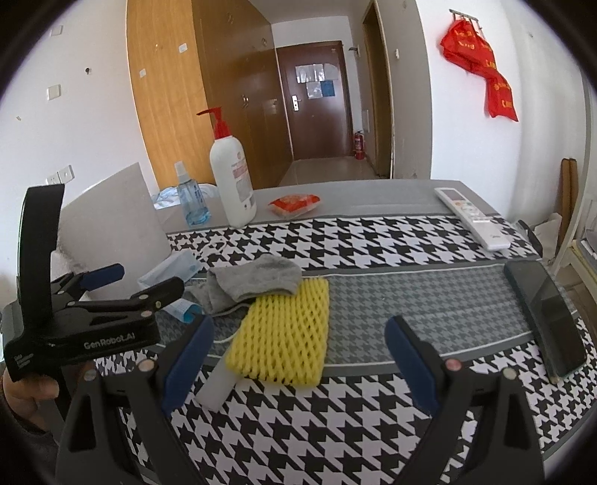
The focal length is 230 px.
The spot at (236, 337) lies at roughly seventeen centimetres from the camera.
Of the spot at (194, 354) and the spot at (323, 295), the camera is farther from the spot at (323, 295).
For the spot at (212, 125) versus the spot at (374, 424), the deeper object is the spot at (212, 125).
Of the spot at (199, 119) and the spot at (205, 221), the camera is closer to the spot at (205, 221).
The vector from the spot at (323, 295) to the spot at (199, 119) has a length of one hundred forty-four centimetres.
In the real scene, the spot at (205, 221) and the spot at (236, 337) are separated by thirty-one centimetres, point to point.
